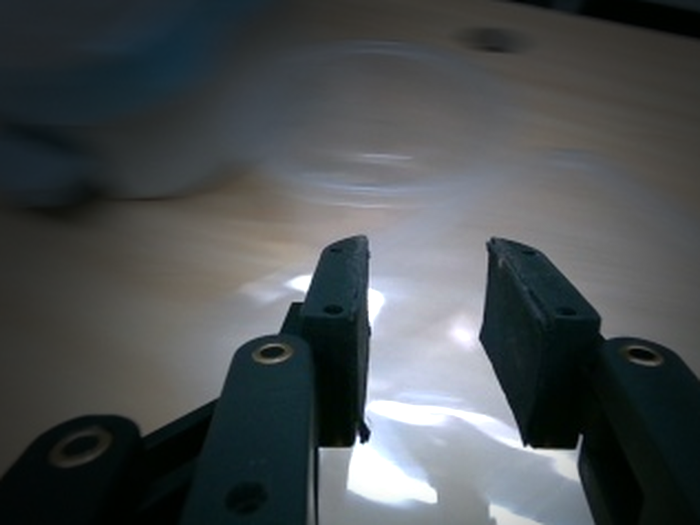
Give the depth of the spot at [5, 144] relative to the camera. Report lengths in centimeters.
25.4 centimetres
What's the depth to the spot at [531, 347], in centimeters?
7.6 centimetres
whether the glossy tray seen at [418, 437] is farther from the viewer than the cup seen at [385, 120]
no
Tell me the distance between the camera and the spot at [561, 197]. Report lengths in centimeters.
26.5 centimetres
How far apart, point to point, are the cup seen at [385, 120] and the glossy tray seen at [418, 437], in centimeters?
21.1 centimetres
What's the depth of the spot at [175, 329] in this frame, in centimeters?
21.5 centimetres
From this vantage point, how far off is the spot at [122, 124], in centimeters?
22.9 centimetres
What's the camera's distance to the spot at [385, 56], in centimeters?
37.6 centimetres
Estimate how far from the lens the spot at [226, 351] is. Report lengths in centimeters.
20.7 centimetres
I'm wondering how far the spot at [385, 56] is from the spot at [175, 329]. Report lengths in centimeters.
27.1 centimetres
